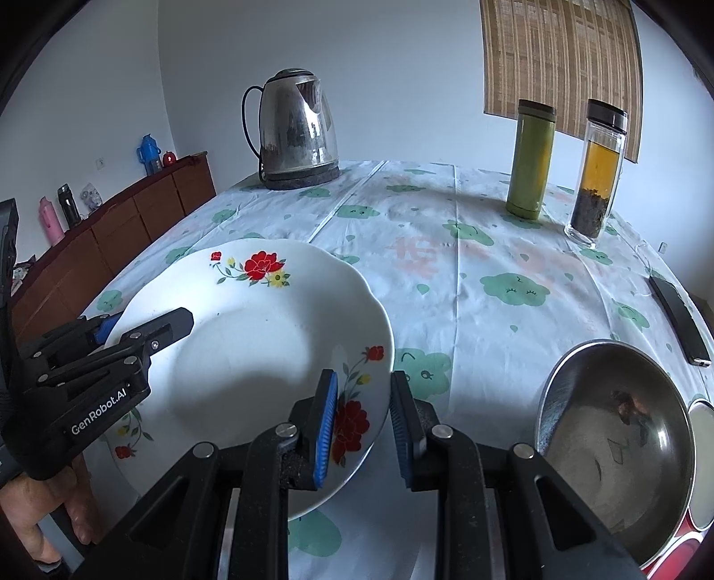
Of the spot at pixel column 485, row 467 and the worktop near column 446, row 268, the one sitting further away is the worktop near column 446, row 268.
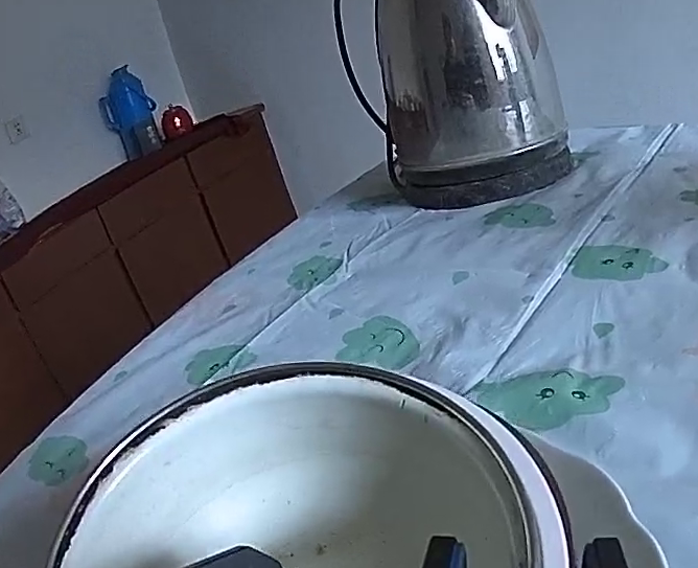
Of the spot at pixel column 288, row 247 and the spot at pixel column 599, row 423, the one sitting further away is the spot at pixel column 288, row 247.
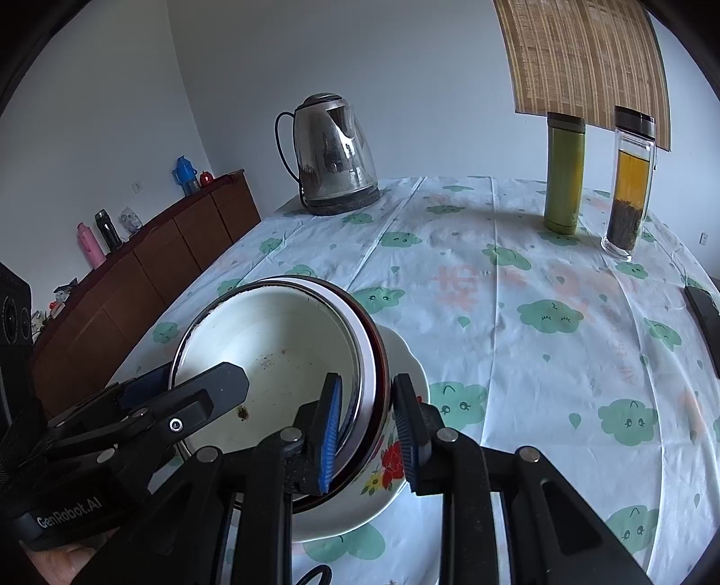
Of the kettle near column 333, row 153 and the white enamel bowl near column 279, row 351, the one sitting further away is the kettle.
